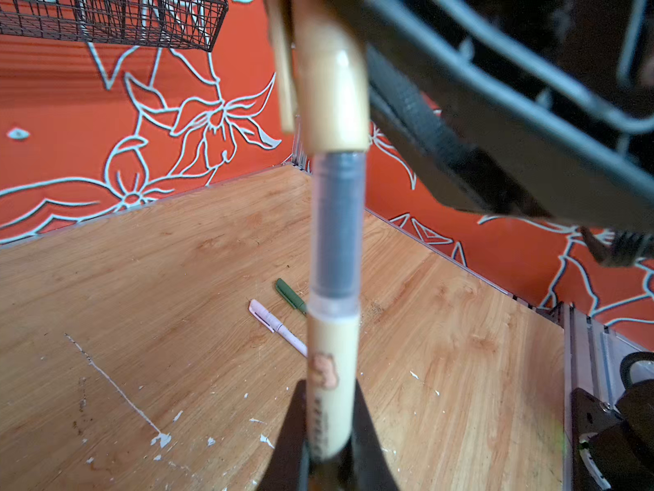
Operator: Give me the range from the camera to the point at (115, 124).
(a) 74.6 centimeters
(b) 15.8 centimeters
(c) 44.4 centimeters
(d) 26.5 centimeters
Robot: (c) 44.4 centimeters
Operator: Say the depth of the point at (277, 379).
(a) 33.6 centimeters
(b) 15.5 centimeters
Robot: (a) 33.6 centimeters
Operator: Check which of the point at (253, 17) and the point at (20, 92) is farther from the camera.
(a) the point at (20, 92)
(b) the point at (253, 17)
Robot: (b) the point at (253, 17)
Operator: Okay, the point at (362, 402) versus the point at (578, 284): which one's closer to the camera?
(a) the point at (578, 284)
(b) the point at (362, 402)
Robot: (b) the point at (362, 402)
Operator: what is distance of the point at (164, 416) to the camera
(a) 84.8 centimeters
(b) 28.4 centimeters
(c) 16.5 centimeters
(d) 49.1 centimeters
Robot: (b) 28.4 centimeters
Operator: Tell me how far it is between the point at (20, 92) and the point at (164, 416).
(a) 42.6 centimeters
(b) 30.3 centimeters
Robot: (a) 42.6 centimeters
